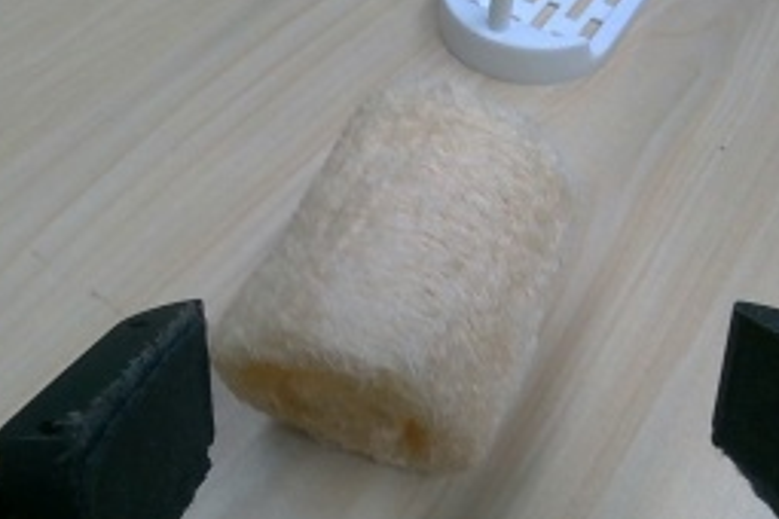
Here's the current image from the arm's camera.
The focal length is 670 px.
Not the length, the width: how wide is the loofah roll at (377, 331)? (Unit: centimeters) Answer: 5.9 cm
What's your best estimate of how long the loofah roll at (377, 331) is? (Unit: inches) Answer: 3.3 in
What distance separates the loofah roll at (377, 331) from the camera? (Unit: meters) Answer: 0.118 m
